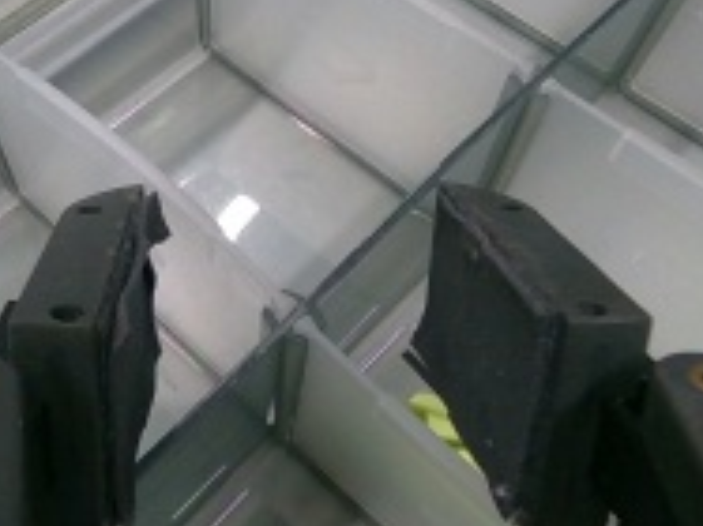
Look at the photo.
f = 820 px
Question: Quick one: the point at (156, 110) or the point at (580, 362), which is farther out from the camera?
A) the point at (580, 362)
B) the point at (156, 110)
Answer: B) the point at (156, 110)

Question: Measured from the camera, is the point at (223, 355) farther than the point at (644, 69)?
A) No
B) Yes
Answer: A) No

Question: With the point at (678, 294) as zero, what's the depth of the point at (633, 73)?
A) 9 mm
B) 90 mm
C) 19 mm
D) 41 mm
Answer: D) 41 mm

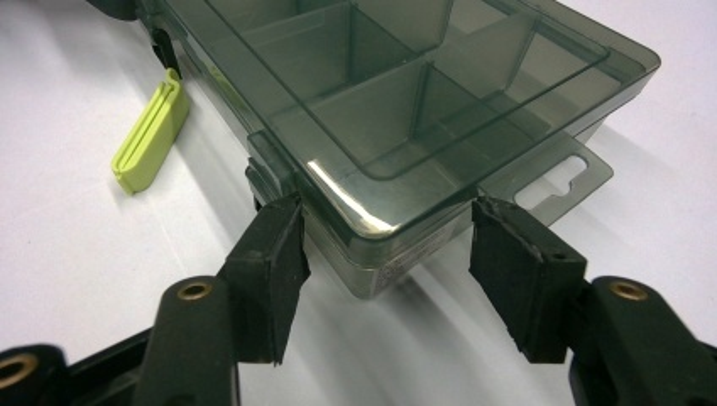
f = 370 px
Question: Quick one: the point at (484, 149) or the point at (31, 271), which is farther out from the camera?
A) the point at (484, 149)
B) the point at (31, 271)
Answer: B) the point at (31, 271)

Question: Measured from the camera, is the point at (650, 87) farther than the point at (153, 24)?
A) No
B) Yes
Answer: B) Yes

Question: With the point at (425, 207) as zero, what's the depth of the point at (158, 291)?
A) 4 mm
B) 43 mm
C) 20 mm
D) 9 mm
Answer: B) 43 mm

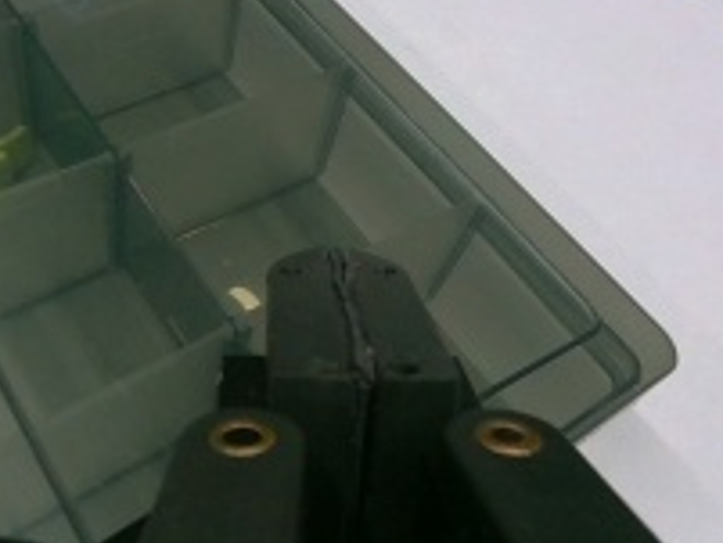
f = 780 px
Question: Quick one: the point at (462, 98) or the point at (131, 120), which is farther out from the camera?
A) the point at (131, 120)
B) the point at (462, 98)
Answer: B) the point at (462, 98)

Question: Measured from the camera, is the point at (620, 106) farther than the point at (300, 285)?
A) Yes
B) No
Answer: A) Yes

Question: With the point at (296, 357) as zero, what's the depth of the point at (321, 34)?
A) 399 mm
B) 262 mm
C) 173 mm
D) 114 mm
Answer: D) 114 mm

